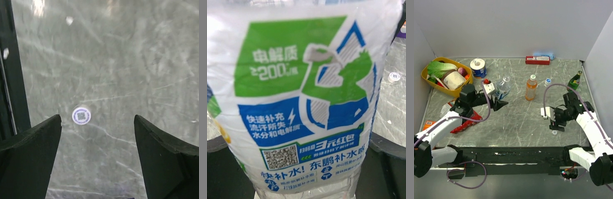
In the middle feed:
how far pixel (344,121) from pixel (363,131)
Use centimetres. 1.1 cm
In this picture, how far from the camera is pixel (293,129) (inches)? 2.3 in
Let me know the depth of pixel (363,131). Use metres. 0.067 m
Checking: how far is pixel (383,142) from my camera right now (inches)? 3.4 in
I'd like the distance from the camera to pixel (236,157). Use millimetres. 33 mm
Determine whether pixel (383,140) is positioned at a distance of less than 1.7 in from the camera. No
